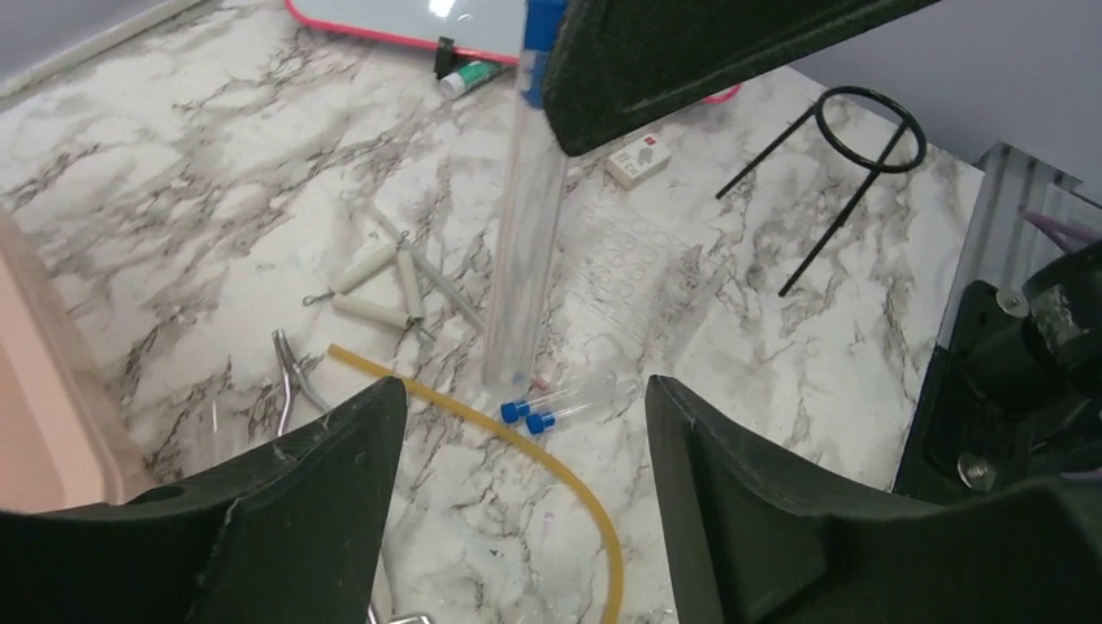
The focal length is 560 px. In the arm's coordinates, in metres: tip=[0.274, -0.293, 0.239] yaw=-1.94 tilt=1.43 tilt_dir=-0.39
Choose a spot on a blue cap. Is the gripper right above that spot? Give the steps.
Blue cap: pixel (541, 421)
Spot straight below the gripper: (487, 544)
Offset right in the image ≈ 0.030 m
Offset up in the image ≈ 0.075 m
Image right, in the arm's axes = (cos(yaw), sin(yaw)) = (cos(-1.94), sin(-1.94)) = (-0.361, -0.933)
Image up, in the arm's axes = (-sin(yaw), cos(yaw)) = (0.933, -0.361)
Move = offset right × image right + offset up × image up = 0.030 × (-0.361, -0.933) + 0.075 × (0.933, -0.361) = (0.059, -0.055) m
New position = tip + move = (0.274, -0.293) + (0.059, -0.055) = (0.333, -0.348) m
Length of the move = √(0.059² + (-0.055)²) = 0.081 m
Lined up (within 0.02 m)? 0.081 ≥ 0.02, so no
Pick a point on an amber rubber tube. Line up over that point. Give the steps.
Amber rubber tube: pixel (338, 351)
Spot straight below the gripper: (487, 544)
Offset right in the image ≈ -0.105 m
Offset up in the image ≈ 0.117 m
Image right, in the arm's axes = (cos(yaw), sin(yaw)) = (cos(-1.94), sin(-1.94)) = (-0.361, -0.933)
Image up, in the arm's axes = (-sin(yaw), cos(yaw)) = (0.933, -0.361)
Move = offset right × image right + offset up × image up = -0.105 × (-0.361, -0.933) + 0.117 × (0.933, -0.361) = (0.147, 0.056) m
New position = tip + move = (0.274, -0.293) + (0.147, 0.056) = (0.421, -0.237) m
Length of the move = √(0.147² + 0.056²) = 0.157 m
Lined up before the move (within 0.02 m)? 0.157 ≥ 0.02, so no
